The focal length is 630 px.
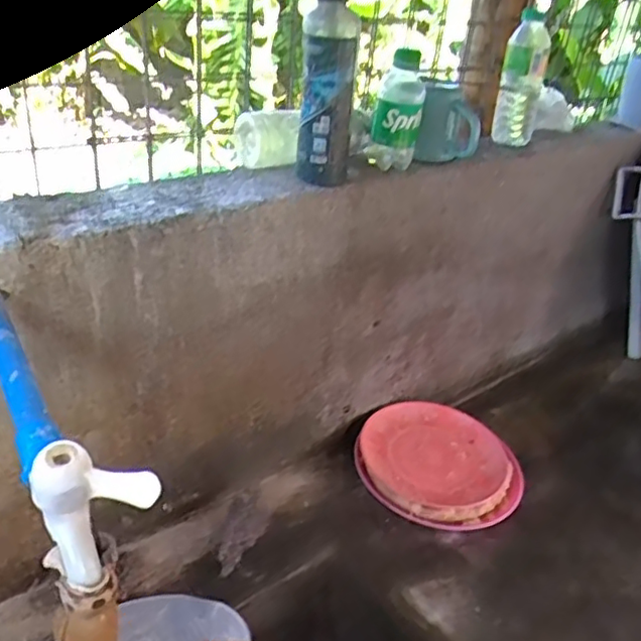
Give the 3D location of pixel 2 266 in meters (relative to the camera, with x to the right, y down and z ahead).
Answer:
(-0.243, -0.041, 0.480)

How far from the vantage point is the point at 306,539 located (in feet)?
2.395

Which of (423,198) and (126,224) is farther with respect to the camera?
(423,198)

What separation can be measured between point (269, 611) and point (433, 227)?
0.483m

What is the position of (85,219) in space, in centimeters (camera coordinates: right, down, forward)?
(-20.0, -8.6, 53.3)

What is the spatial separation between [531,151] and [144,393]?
57.8 cm

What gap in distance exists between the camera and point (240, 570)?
696 millimetres

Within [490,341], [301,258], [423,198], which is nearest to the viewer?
[301,258]

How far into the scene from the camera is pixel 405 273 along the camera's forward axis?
792 millimetres

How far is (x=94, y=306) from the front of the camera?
1.801ft

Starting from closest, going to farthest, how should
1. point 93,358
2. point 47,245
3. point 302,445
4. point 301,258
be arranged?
point 47,245, point 93,358, point 301,258, point 302,445

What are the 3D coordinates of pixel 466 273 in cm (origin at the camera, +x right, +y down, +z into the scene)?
(20.2, -6.5, 87.0)

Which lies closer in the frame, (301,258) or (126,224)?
(126,224)

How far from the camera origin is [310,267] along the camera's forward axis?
688 millimetres

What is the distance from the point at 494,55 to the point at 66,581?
0.793 m

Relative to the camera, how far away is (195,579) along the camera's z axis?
68.6cm

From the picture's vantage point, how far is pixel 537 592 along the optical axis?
71.7cm

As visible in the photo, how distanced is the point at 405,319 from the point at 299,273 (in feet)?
0.707

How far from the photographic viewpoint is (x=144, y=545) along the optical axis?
28.13 inches

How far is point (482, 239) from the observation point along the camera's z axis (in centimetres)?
84.1

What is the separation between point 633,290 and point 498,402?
1.017 ft

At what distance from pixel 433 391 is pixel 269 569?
38.8 centimetres
